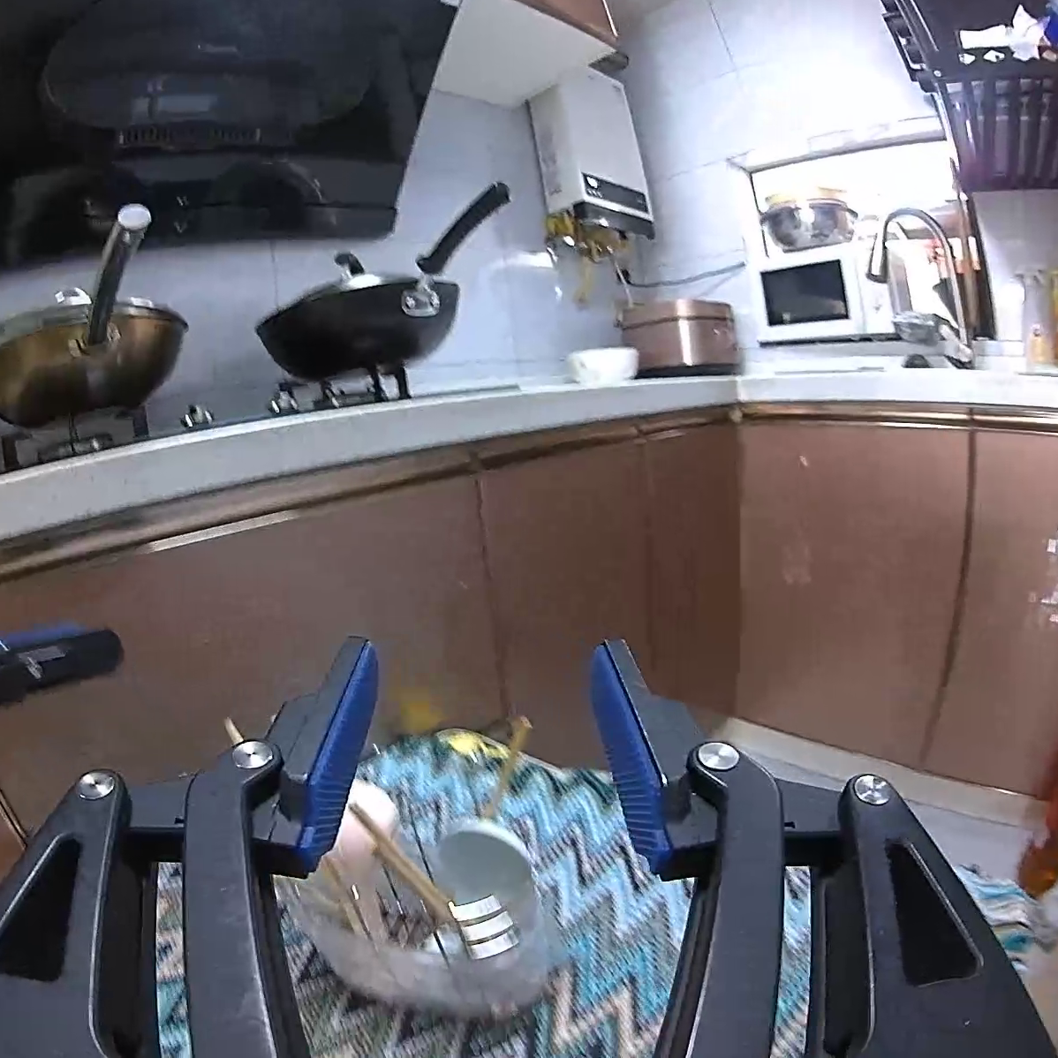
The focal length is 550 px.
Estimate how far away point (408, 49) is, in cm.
70.7
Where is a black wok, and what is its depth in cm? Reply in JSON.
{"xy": [366, 322], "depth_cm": 68.1}
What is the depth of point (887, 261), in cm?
79.9
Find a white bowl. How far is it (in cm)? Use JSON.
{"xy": [592, 366], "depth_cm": 124.6}
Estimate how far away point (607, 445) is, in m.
0.697
